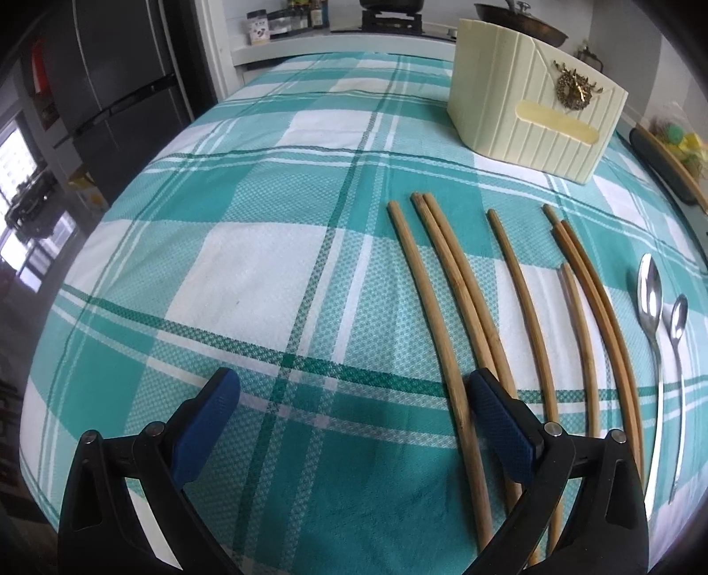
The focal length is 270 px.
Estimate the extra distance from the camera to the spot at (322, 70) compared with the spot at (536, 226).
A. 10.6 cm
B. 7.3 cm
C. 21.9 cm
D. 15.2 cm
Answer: C. 21.9 cm
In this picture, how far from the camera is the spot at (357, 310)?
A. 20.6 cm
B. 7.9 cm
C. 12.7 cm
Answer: C. 12.7 cm
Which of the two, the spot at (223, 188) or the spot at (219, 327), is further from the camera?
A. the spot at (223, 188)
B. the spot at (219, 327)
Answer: A. the spot at (223, 188)
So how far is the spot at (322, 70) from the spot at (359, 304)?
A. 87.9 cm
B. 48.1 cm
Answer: B. 48.1 cm
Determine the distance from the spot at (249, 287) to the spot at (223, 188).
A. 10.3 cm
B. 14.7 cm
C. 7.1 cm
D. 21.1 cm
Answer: A. 10.3 cm
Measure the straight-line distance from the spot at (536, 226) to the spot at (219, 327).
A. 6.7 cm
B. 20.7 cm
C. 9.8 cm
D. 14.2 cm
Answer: B. 20.7 cm
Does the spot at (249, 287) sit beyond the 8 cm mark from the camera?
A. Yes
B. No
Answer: A. Yes
